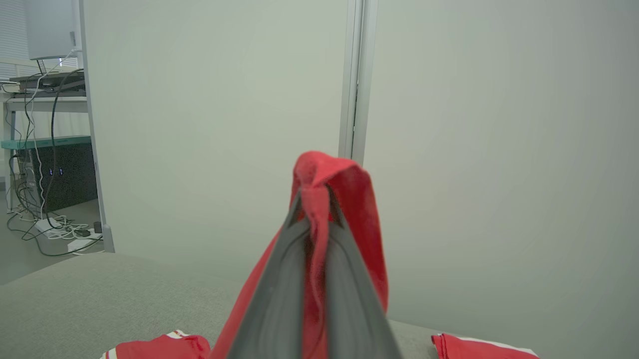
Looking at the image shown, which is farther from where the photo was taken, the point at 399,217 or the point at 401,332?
the point at 399,217

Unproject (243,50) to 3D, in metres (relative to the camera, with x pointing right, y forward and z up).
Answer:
(-0.203, 0.675, 0.353)

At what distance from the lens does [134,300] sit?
43.0 cm

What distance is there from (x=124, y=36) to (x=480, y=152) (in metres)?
1.125

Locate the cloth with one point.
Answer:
(359, 209)

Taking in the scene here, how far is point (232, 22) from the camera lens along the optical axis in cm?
66.8

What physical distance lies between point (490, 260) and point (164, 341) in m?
0.691

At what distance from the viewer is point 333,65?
2.007 feet

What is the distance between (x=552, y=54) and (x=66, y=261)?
1.181 metres

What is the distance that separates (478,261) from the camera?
597 mm

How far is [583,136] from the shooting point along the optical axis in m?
0.487

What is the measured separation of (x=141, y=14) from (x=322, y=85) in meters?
0.648

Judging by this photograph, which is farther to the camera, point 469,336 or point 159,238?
point 159,238

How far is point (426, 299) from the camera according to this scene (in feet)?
2.155

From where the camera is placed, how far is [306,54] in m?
0.626

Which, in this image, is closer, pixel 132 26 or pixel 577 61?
pixel 577 61

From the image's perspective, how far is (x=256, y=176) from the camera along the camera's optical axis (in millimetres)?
740

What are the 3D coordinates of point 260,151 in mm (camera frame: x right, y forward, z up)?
(-164, 720, 75)
